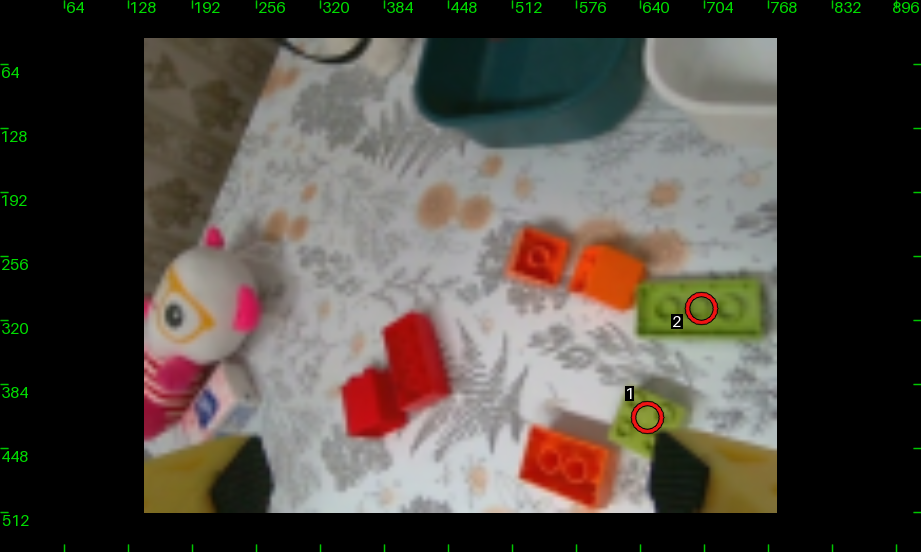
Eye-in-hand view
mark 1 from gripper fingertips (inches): 8.7
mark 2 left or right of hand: right
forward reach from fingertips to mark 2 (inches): 7.3
